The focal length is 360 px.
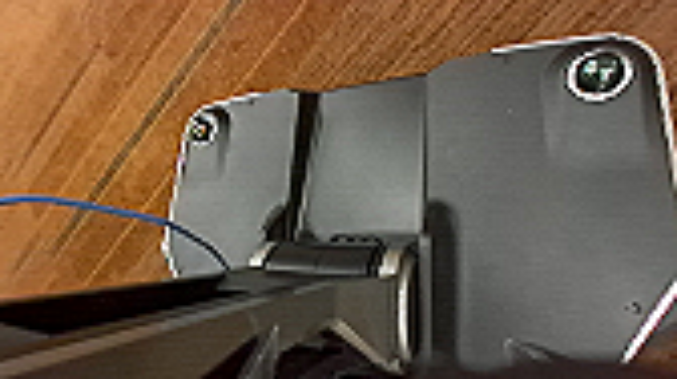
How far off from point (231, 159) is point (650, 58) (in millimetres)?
525

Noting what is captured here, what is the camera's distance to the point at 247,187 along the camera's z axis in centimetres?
54.6

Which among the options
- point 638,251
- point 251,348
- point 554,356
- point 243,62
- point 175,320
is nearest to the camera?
point 175,320

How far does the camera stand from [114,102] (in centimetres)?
104.6

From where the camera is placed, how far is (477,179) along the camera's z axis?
40.3cm

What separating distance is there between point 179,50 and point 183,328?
98.8 centimetres

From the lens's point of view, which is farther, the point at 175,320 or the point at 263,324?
the point at 263,324

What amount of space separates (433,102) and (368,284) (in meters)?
0.249

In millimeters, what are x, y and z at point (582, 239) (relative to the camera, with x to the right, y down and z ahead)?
(244, 50, 362)

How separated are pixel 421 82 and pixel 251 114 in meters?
0.258

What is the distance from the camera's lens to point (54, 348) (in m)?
0.124

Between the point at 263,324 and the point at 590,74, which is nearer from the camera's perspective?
the point at 263,324

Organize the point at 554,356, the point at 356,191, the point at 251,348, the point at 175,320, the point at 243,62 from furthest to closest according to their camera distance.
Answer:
the point at 243,62 → the point at 356,191 → the point at 554,356 → the point at 251,348 → the point at 175,320

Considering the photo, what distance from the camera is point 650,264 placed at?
339 millimetres

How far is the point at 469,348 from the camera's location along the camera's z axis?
367 mm

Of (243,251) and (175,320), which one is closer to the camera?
(175,320)

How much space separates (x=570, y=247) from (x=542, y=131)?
0.409ft

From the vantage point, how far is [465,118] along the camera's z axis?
421 millimetres

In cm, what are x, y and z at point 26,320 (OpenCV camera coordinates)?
(-13.4, 5.7, 15.6)

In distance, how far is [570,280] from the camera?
0.359 metres

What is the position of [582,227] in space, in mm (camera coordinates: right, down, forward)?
(245, 38, 363)

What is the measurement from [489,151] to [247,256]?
0.353 m

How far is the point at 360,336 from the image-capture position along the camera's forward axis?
0.926 feet
